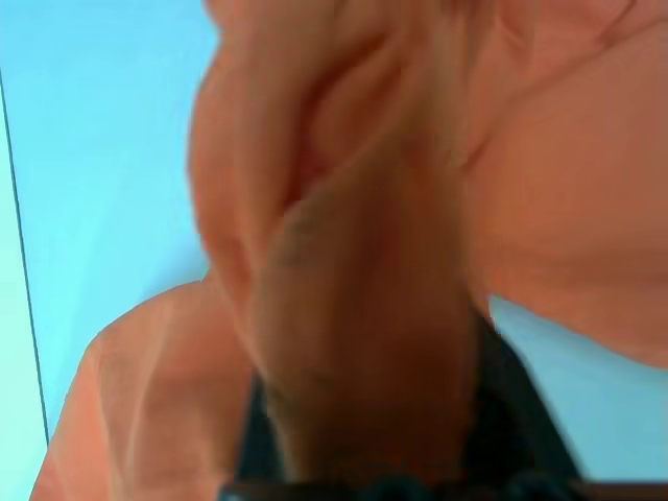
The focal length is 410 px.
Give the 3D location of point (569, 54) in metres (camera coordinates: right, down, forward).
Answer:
(0.077, -0.062, 0.129)

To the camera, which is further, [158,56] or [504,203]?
[158,56]

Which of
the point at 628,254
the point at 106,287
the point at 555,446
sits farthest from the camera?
the point at 106,287

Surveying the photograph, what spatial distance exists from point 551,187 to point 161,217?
0.543 feet

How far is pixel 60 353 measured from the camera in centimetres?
20.4

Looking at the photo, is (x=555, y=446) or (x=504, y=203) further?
(x=504, y=203)

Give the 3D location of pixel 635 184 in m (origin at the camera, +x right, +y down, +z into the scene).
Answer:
(0.094, -0.020, 0.124)

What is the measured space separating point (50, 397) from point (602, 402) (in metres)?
0.246

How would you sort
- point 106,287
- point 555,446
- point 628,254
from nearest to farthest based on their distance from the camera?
point 555,446 → point 628,254 → point 106,287

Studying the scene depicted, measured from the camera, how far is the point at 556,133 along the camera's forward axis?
130 mm

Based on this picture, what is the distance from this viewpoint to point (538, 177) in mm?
130

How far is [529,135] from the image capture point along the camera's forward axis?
131mm

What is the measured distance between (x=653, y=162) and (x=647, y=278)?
36mm

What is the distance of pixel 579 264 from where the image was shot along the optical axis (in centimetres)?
12.7

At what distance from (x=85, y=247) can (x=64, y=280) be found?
2.0cm

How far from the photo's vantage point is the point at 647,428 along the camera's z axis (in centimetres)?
14.3

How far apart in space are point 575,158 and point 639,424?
9.9 centimetres

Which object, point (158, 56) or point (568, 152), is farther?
point (158, 56)

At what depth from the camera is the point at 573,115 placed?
5.09 inches

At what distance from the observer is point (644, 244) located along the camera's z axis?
122 millimetres

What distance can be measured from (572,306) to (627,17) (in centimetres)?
10.3

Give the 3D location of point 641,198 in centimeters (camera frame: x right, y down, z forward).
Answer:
(9.5, -1.5, 12.3)

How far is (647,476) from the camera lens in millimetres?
143
